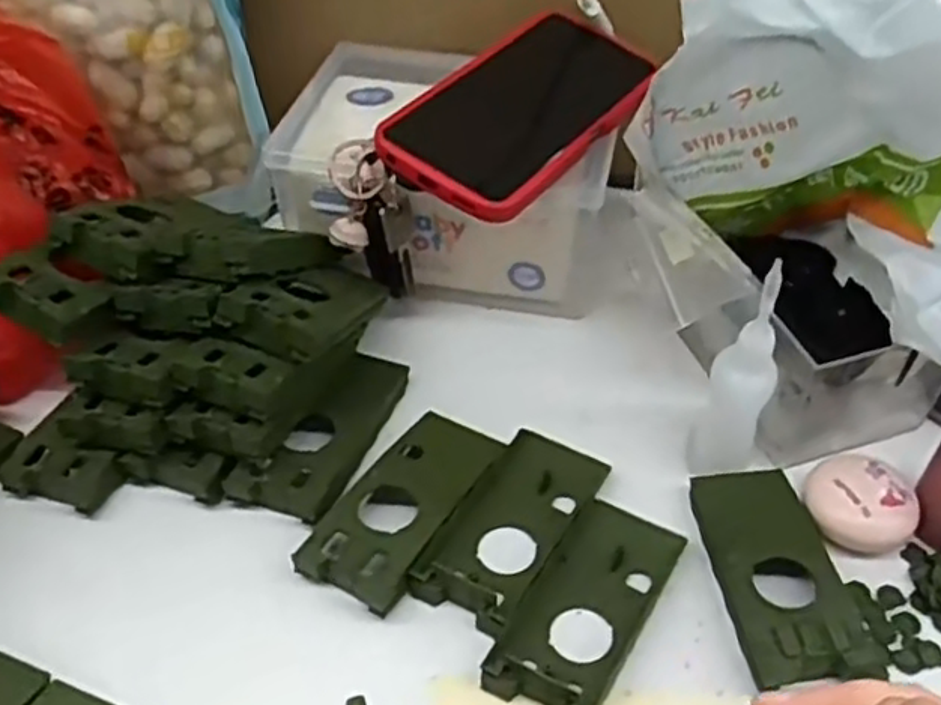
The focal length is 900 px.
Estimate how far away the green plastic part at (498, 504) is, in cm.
40.0
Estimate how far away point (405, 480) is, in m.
0.398
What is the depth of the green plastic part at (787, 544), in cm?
38.6
